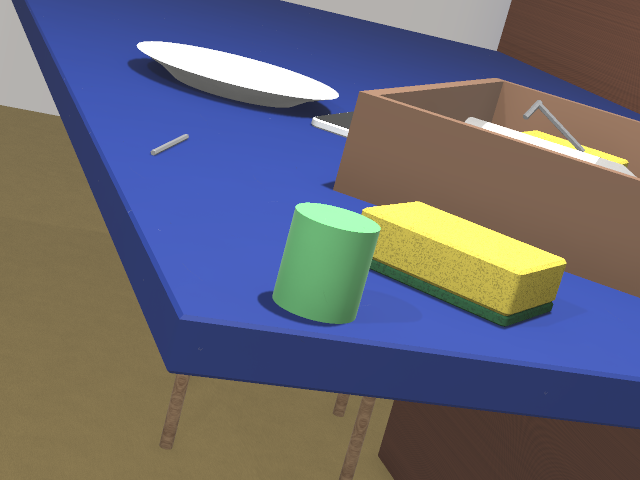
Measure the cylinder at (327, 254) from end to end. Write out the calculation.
True size ≈ 6.1 cm
Opposite edges: (310, 318), (340, 208)
Size in the image = √((340 - 310)² + (318 - 208)²) = 114 px
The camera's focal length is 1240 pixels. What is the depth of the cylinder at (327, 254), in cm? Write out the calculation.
Depth = focal length · true size / size in the image = 1240 · 6.1 / 114 = 66.4 cm
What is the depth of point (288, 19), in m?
2.06
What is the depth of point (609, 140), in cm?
119.1
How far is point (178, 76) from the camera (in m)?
1.18
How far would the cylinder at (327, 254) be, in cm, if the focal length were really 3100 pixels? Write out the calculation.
Depth = focal length · true size / size in the image = 3100 · 6.1 / 114 = 165.9 cm
